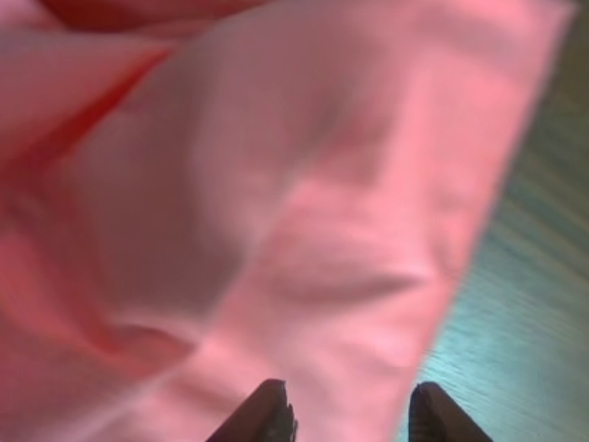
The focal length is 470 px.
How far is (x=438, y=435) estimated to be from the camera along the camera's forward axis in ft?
0.248

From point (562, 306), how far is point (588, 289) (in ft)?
0.045

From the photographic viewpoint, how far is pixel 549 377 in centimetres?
21.6

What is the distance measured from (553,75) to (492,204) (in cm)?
5.3

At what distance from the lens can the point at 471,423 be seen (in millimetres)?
68

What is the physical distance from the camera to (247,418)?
75 millimetres

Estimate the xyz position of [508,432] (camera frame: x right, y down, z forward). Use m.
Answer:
(0.112, 0.111, 0.230)

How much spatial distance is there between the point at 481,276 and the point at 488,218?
0.027 m

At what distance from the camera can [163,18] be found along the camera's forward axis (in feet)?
0.535

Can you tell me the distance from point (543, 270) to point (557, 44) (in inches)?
3.67

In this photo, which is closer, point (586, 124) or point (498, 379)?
point (586, 124)

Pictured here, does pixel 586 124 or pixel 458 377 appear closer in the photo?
pixel 586 124

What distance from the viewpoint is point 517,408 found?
0.735 ft

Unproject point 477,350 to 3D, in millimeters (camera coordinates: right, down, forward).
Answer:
(86, 61, 212)

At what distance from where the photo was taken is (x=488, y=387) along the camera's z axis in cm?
22.0

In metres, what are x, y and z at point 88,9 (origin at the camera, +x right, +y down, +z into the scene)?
(-0.068, -0.070, 0.165)

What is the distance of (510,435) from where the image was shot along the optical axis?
23.1cm

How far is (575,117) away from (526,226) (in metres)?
0.047

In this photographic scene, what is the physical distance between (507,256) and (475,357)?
0.178ft

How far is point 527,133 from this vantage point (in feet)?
0.564
